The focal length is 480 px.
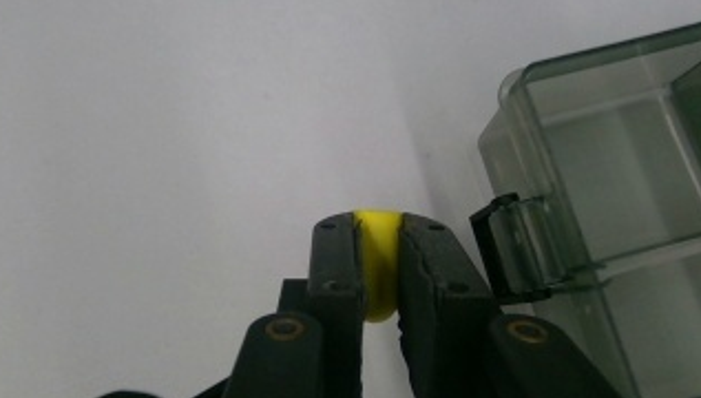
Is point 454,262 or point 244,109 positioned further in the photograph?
point 244,109

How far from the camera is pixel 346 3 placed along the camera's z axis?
0.546 ft

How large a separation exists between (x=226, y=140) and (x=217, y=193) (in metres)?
0.018

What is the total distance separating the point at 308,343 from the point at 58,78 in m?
0.146

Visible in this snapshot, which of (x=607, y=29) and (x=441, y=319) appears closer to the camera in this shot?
(x=441, y=319)

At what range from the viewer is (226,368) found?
0.137 metres

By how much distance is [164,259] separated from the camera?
0.473ft

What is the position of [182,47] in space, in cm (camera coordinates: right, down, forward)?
(-5.7, -5.1, 16.2)

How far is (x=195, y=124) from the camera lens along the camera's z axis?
155 millimetres

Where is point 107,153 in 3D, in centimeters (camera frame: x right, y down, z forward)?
(-7.9, -1.5, 15.2)

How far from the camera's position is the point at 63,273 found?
0.143 metres

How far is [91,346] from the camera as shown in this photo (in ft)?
0.451

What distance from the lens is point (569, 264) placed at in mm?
107

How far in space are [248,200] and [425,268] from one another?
0.277ft

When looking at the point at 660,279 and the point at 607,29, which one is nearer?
the point at 660,279

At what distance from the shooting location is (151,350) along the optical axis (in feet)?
0.451

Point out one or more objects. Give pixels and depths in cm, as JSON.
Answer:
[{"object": "black latch", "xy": [509, 242], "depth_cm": 11.8}, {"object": "small yellow bead", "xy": [374, 253], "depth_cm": 9.0}]

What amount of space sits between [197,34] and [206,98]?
0.024 meters
